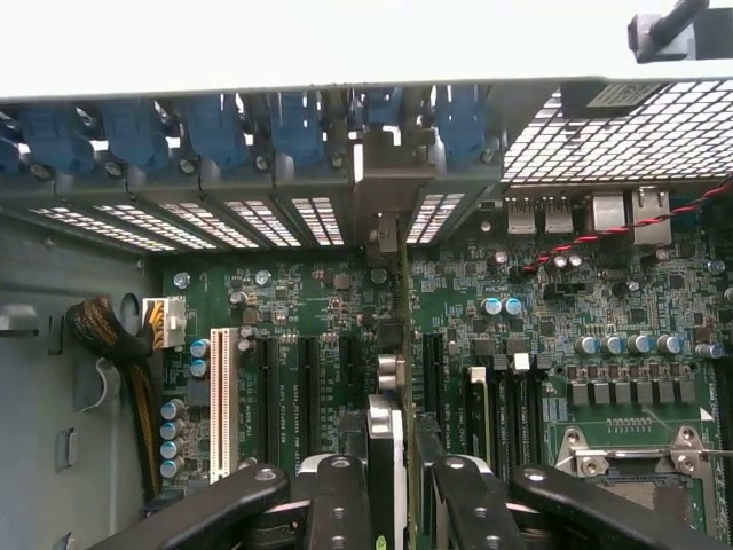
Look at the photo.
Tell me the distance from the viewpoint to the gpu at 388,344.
~168 millimetres.
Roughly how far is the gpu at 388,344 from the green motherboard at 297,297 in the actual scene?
~77 millimetres.
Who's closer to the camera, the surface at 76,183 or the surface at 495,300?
The surface at 76,183.
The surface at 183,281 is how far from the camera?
~230 millimetres.
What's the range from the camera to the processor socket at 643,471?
~216 millimetres.
